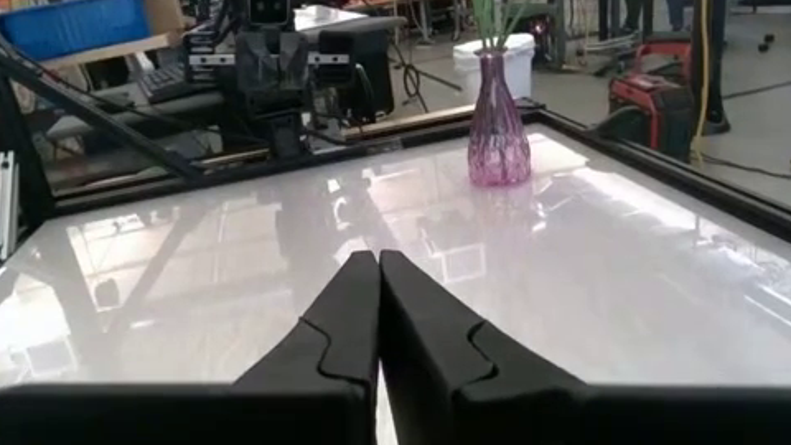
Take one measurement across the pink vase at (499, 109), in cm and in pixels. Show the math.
Actual span ≈ 14.2 cm
Edges: (499, 53), (499, 185)
Apparent span = 185 − 53 = 132 px
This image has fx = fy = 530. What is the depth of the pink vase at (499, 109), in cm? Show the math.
Distance = focal length × actual span / apparent span = 530 × 14.2 / 132 = 57.0 cm
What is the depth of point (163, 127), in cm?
106.9
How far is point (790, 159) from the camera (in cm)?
233.6
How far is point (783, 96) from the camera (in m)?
3.044
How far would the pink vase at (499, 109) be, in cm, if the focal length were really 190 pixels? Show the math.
Distance = focal length × actual span / apparent span = 190 × 14.2 / 132 = 20.4 cm
